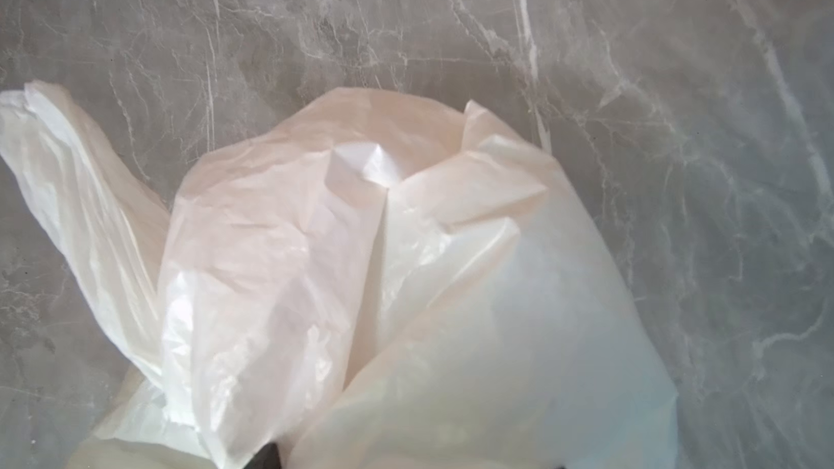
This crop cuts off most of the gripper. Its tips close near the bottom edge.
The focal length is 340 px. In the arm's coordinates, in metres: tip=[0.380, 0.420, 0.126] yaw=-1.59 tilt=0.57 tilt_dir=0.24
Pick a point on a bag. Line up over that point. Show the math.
Bag: pixel (388, 215)
Going straight down, the gripper lands at: (436, 379)
Offset right in the image ≈ -0.003 m
Offset up in the image ≈ 0.062 m
Image right, in the arm's axes = (cos(yaw), sin(yaw)) = (cos(-1.59), sin(-1.59)) = (-0.019, -1.000)
Image up, in the arm's axes = (-sin(yaw), cos(yaw)) = (1.000, -0.019)
Move = offset right × image right + offset up × image up = -0.003 × (-0.019, -1.000) + 0.062 × (1.000, -0.019) = (0.062, 0.002) m
New position = tip + move = (0.380, 0.420) + (0.062, 0.002) = (0.442, 0.422) m
Length of the move = √(0.062² + 0.002²) = 0.062 m
Lined up before the move (within 0.02 m)? 0.062 ≥ 0.02, so no
